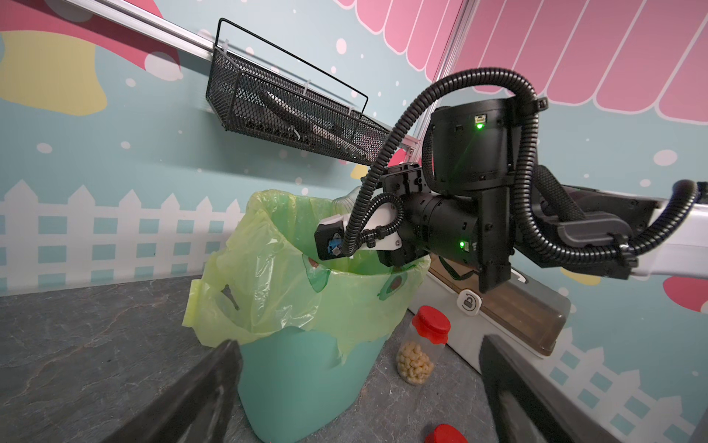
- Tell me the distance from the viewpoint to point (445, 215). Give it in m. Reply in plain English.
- Point (445, 215) has a depth from the camera of 0.226 metres.
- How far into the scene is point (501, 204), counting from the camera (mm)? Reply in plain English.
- From the viewpoint of this photo, point (501, 204) is 184 millimetres away.
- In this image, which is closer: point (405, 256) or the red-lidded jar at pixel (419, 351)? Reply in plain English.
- Between point (405, 256) and the red-lidded jar at pixel (419, 351), the one closer to the camera is point (405, 256).
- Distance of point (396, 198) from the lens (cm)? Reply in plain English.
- Relative to the camera, point (396, 198) sits at a depth of 25.2 centimetres.
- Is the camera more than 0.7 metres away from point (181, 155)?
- No.
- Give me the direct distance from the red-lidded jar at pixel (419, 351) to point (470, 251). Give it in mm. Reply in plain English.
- distance from the red-lidded jar at pixel (419, 351) to point (470, 251) is roughly 336 millimetres
